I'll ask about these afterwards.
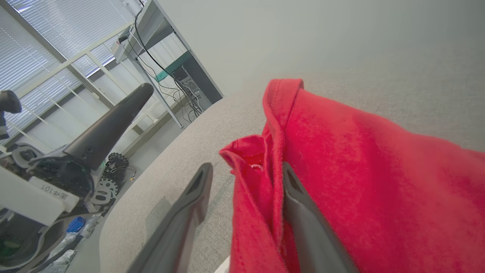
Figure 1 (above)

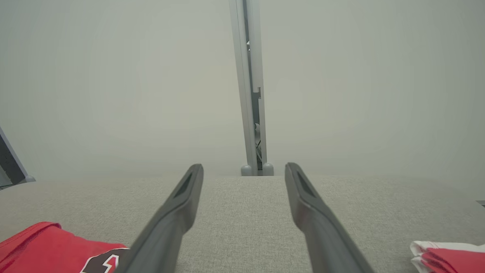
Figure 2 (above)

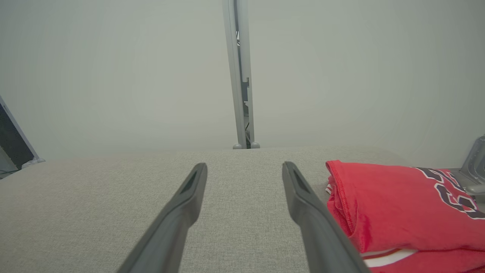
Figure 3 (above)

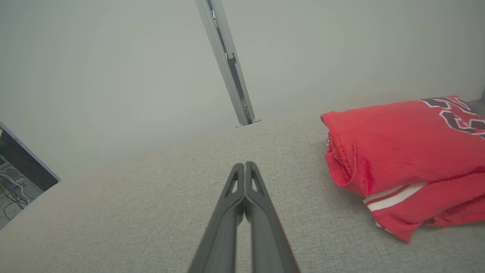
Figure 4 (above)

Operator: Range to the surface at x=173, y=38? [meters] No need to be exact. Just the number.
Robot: 0.64
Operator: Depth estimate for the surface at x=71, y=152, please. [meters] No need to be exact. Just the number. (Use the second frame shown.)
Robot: 0.80
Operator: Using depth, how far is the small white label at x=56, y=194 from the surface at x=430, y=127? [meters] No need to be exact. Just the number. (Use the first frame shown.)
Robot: 0.28
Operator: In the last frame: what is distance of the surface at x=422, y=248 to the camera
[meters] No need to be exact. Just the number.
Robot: 0.16
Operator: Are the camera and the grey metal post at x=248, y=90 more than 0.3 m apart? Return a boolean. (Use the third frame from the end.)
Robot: True
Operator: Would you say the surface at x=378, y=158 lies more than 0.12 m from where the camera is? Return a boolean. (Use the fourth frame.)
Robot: True
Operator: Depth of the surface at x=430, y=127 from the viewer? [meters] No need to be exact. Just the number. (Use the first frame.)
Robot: 0.15
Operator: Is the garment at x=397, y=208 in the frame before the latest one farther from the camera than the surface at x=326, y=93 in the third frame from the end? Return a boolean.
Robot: False
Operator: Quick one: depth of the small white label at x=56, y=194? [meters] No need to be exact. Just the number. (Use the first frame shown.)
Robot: 0.12
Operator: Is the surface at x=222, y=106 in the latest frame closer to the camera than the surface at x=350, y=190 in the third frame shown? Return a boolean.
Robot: False
